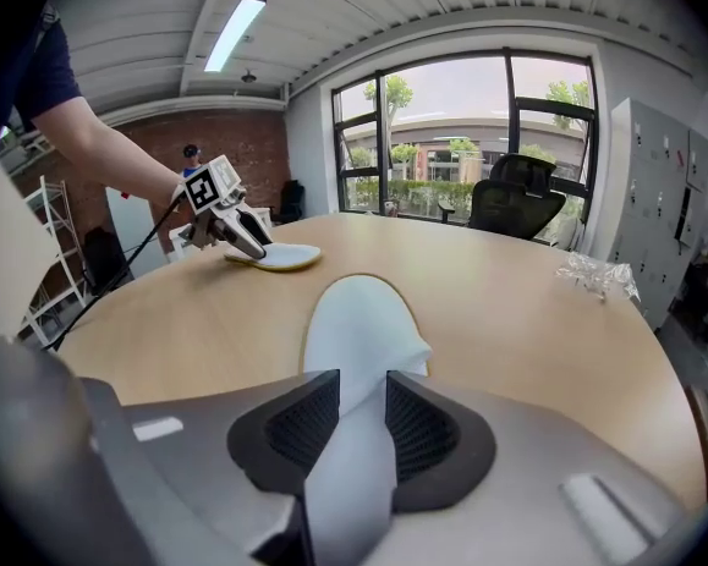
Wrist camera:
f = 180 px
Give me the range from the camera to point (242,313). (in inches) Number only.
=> 7.6
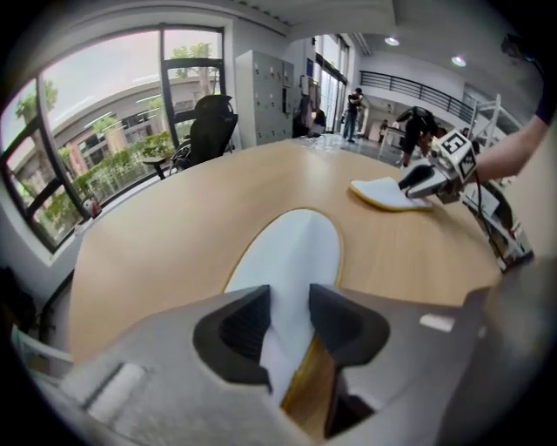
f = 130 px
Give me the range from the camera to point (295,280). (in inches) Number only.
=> 4.2
